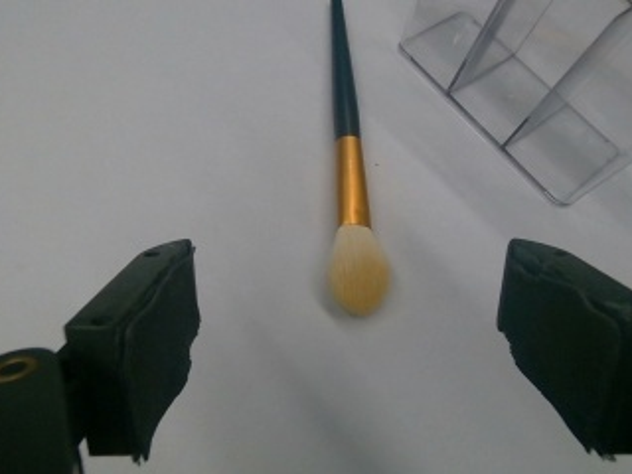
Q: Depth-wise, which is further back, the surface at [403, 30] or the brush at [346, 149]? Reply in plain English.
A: Between the surface at [403, 30] and the brush at [346, 149], the more distant from the lens is the surface at [403, 30].
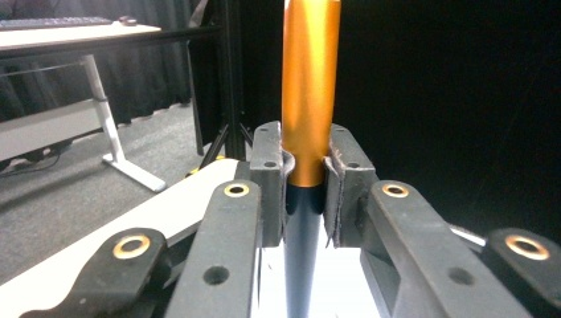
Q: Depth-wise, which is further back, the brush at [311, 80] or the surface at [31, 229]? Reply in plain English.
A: Between the brush at [311, 80] and the surface at [31, 229], the more distant from the lens is the surface at [31, 229].
